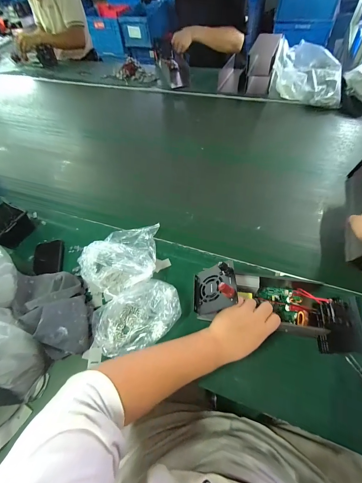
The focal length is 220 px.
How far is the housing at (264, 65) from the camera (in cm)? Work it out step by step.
Edges: (269, 33), (251, 96)
True span ≈ 28.6 cm
Span in pixels = √((269 − 251)² + (96 − 33)²) = 66 px
Distance = focal length × true span / span in pixels = 220 × 28.6 / 66 = 95.3 cm
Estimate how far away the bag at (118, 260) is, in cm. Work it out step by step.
Edges: (78, 264), (159, 225)
True span ≈ 22.0 cm
Span in pixels = √((159 − 78)² + (264 − 225)²) = 90 px
Distance = focal length × true span / span in pixels = 220 × 22.0 / 90 = 53.8 cm
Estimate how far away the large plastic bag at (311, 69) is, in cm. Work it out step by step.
Edges: (307, 42), (307, 105)
True span ≈ 25.4 cm
Span in pixels = 105 − 42 = 63 px
Distance = focal length × true span / span in pixels = 220 × 25.4 / 63 = 88.7 cm
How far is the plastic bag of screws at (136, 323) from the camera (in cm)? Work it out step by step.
Edges: (94, 342), (177, 291)
True span ≈ 20.6 cm
Span in pixels = √((177 − 94)² + (342 − 291)²) = 97 px
Distance = focal length × true span / span in pixels = 220 × 20.6 / 97 = 46.7 cm
